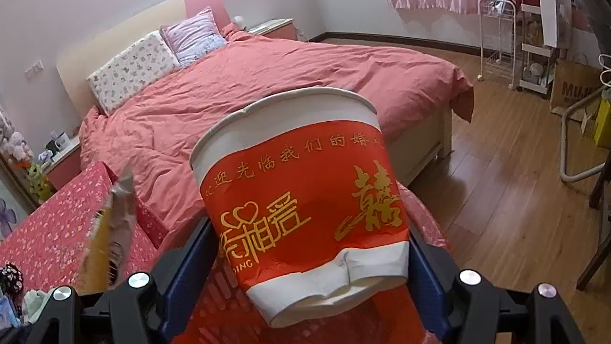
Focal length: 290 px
What distance is the orange-and-white cup from the camera at?
A) 405 mm
B) 831 mm
C) 96 mm
D) 197 mm
C
how wide would u say the orange-and-white cup is
A) 140 mm
B) 30 mm
C) 65 mm
C
